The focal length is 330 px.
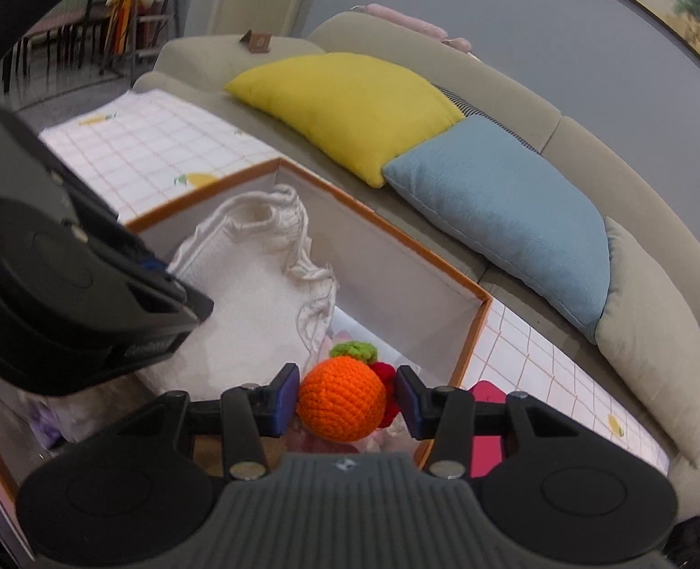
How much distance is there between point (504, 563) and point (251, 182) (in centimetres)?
28.1

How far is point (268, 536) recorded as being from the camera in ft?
0.127

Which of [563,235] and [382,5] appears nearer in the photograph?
[563,235]

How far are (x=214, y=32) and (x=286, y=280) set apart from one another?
2552mm

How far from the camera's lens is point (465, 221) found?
467 mm

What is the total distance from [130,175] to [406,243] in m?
0.375

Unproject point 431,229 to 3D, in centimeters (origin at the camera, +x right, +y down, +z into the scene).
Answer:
(12.7, -8.7, 51.7)

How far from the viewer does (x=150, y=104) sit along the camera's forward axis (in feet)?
1.719

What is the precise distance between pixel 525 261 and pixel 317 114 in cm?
40.3

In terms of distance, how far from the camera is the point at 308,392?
5.18 inches

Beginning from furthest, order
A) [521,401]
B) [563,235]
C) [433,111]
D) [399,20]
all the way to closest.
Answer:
[399,20], [433,111], [563,235], [521,401]

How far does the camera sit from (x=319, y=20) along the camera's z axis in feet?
4.097

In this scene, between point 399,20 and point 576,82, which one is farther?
point 399,20

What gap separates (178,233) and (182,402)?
172 millimetres

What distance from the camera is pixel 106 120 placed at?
450 mm

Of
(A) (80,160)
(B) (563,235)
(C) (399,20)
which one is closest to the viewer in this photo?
(A) (80,160)

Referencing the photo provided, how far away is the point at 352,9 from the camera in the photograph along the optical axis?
1.079m

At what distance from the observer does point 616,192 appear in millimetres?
828

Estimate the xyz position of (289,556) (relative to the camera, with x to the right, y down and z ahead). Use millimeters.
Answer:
(-8, 37, 35)

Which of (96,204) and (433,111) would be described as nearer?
(96,204)

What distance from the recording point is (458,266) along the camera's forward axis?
50.8 cm

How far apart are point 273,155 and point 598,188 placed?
38.99 inches

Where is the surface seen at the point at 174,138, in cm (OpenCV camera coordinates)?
(-28.2, -23.7, 46.0)
